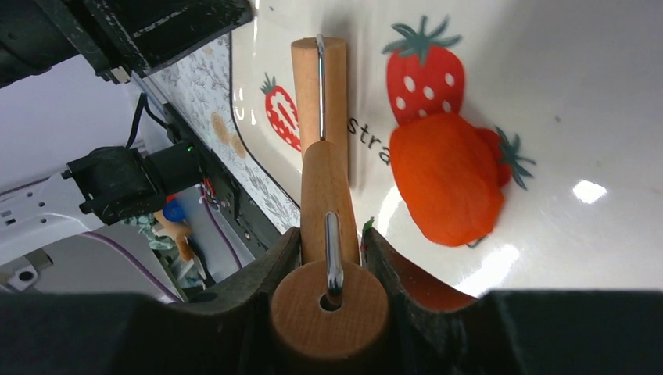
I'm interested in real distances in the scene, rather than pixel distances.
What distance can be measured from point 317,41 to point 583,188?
0.460 feet

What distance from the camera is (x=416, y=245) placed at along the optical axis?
0.731 ft

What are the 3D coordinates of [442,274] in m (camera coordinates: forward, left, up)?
(0.216, -0.069, -0.053)

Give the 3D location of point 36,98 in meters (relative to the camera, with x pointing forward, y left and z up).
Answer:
(0.574, 0.513, 0.159)

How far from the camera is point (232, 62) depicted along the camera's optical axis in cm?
30.4

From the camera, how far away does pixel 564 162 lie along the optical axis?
13.5 centimetres

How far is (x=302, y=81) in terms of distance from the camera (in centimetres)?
18.7

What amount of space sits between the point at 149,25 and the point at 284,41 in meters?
0.083

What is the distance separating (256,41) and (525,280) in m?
0.241

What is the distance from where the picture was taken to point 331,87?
18.8cm

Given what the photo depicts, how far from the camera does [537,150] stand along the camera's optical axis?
0.140 metres

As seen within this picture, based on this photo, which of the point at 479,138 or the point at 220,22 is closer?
the point at 479,138

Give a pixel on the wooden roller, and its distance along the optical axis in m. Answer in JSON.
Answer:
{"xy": [324, 188], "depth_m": 0.150}

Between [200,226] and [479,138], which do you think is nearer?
[479,138]

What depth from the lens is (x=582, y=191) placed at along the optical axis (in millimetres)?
134

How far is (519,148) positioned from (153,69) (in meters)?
0.217

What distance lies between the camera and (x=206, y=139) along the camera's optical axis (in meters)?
0.451

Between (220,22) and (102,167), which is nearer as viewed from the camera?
(220,22)
